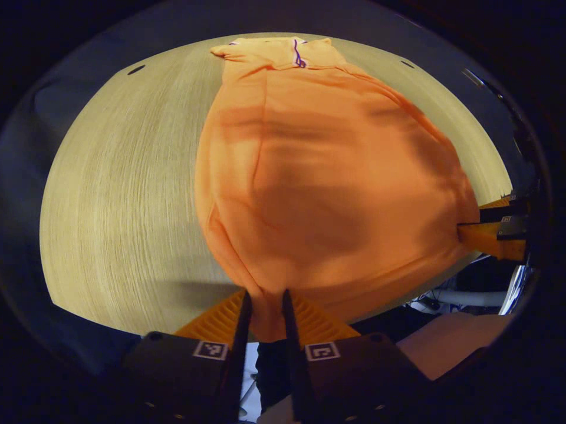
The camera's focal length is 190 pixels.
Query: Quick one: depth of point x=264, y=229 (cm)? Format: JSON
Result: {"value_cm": 14.9}
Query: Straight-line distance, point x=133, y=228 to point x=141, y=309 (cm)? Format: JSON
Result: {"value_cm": 9.5}
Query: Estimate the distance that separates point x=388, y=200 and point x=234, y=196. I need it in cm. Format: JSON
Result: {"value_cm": 15.0}
